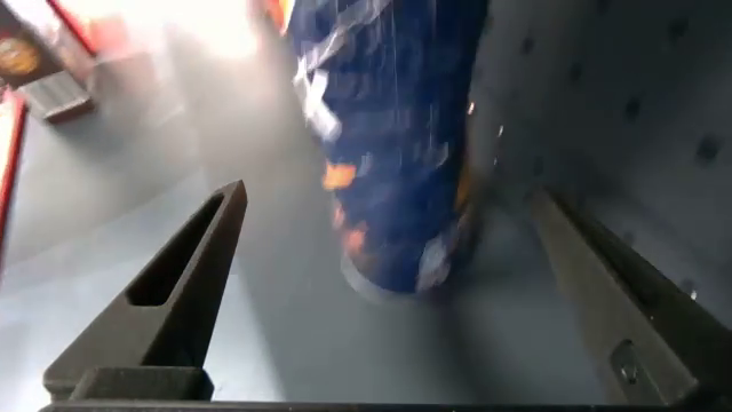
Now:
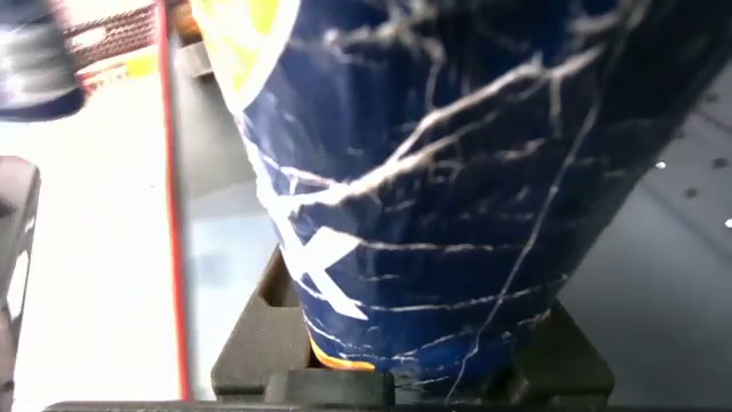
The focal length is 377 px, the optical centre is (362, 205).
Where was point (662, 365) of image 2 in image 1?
[504, 391]
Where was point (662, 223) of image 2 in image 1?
[520, 227]
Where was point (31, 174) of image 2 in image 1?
out of view
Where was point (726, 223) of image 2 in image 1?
hidden
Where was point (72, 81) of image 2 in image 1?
out of view
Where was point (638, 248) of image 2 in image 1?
[494, 258]
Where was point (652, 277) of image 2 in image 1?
[505, 289]
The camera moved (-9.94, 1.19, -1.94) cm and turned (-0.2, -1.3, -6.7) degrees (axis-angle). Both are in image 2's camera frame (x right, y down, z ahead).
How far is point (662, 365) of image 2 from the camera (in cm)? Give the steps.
Match in image 1: (504, 391)
Lens distortion: small
Without the rotation = (504, 391) rotated by (0.2, 1.3, 6.7) degrees = (491, 407)
Parallax in x = 491 − 662 = -171 px
Pixels from centre = 491 − 362 = 129 px
Depth = (focal length × move right − pixels from centre × move ahead) ÷ parallax = (377 × (-9.94) − 129 × (-1.94)) ÷ (-171) = (-3747.38 − (-250.26)) ÷ (-171) = -3497.12 ÷ (-171) = 20.5 cm
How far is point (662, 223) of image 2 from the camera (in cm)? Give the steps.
Match in image 1: (520, 227)
Lens distortion: small
Without the rotation = (520, 227) rotated by (0.2, 1.3, 6.7) degrees = (526, 245)
Parallax in x = 526 − 662 = -136 px
Pixels from centre = 526 − 362 = 164 px
Depth = (focal length × move right − pixels from centre × move ahead) ÷ parallax = (377 × (-9.94) − 164 × (-1.94)) ÷ (-136) = (-3747.38 − (-318.16)) ÷ (-136) = -3429.22 ÷ (-136) = 25.2 cm
